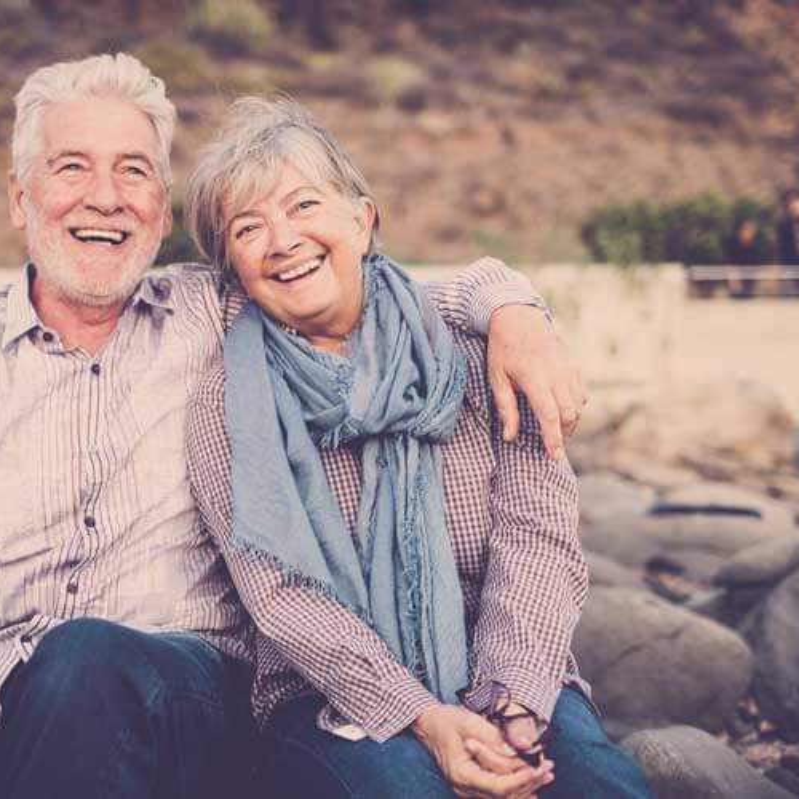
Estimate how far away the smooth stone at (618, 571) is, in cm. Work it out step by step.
Edge pixels: (587, 566), (647, 586)
Actual size ≈ 32.3 cm
Size in pixels = √((647 − 587)² + (586 − 566)²) = 63 px
Focal length ≈ 1040 px
Depth = focal length × actual size / size in pixels = 1040 × 32.3 / 63 = 533.2 cm
